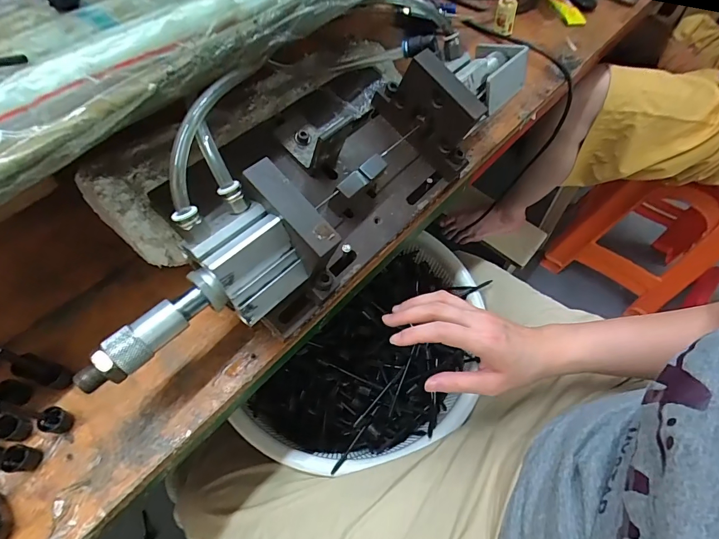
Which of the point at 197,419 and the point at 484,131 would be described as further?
the point at 484,131

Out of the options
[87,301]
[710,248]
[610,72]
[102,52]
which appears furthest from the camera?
[710,248]

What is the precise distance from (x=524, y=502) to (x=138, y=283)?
1.154 ft

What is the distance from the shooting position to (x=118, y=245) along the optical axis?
0.32 meters

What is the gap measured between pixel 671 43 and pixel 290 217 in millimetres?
1124

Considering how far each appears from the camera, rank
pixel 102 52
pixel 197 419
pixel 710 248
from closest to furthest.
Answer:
pixel 102 52
pixel 197 419
pixel 710 248

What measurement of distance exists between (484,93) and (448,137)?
53 millimetres

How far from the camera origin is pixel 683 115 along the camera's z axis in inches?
25.90

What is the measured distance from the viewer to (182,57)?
0.23 meters

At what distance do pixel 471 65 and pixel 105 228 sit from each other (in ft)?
1.11

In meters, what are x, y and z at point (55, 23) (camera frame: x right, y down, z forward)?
(-0.189, -0.153, 0.243)

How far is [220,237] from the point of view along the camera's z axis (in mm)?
231

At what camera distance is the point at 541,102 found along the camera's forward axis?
1.580 ft

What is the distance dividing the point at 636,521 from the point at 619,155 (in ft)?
2.25

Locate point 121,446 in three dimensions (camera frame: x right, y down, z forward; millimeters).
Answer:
(-155, 115, 254)

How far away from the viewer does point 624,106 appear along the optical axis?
65.0 cm

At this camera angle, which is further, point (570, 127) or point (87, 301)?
point (570, 127)

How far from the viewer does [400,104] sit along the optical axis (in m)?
0.35

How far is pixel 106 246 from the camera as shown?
1.055 feet

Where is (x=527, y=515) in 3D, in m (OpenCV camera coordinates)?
(0.129, 0.189, 0.299)

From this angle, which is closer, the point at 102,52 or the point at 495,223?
the point at 102,52

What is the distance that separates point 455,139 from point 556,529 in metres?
0.30

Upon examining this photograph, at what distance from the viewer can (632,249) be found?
1.34 meters
